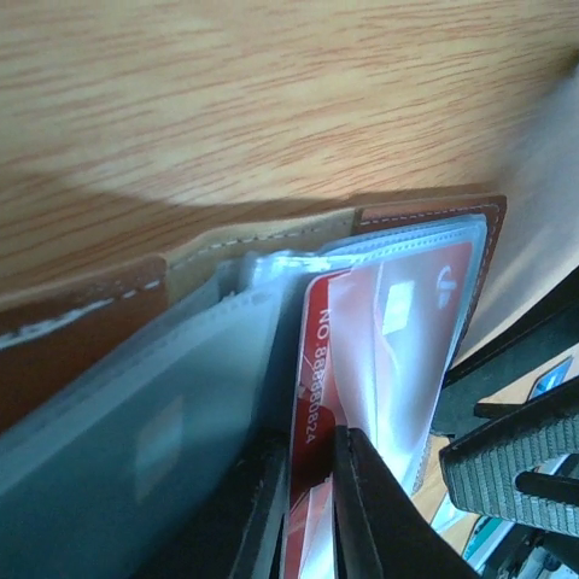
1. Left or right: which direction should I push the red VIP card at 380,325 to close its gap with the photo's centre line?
Left
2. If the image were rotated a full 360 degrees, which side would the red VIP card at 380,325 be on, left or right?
Right
